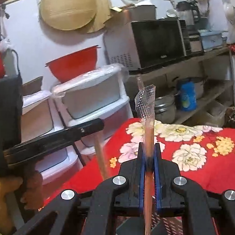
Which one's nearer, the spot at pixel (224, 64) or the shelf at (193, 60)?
shelf at (193, 60)

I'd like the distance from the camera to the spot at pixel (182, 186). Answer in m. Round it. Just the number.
0.07

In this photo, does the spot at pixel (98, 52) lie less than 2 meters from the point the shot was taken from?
Yes.

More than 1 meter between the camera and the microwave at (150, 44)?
No.

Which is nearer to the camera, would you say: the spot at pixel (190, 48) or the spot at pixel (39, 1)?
spot at pixel (39, 1)

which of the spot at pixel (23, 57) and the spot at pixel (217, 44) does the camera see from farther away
spot at pixel (217, 44)

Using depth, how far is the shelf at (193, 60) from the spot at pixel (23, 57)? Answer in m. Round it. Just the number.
1.10

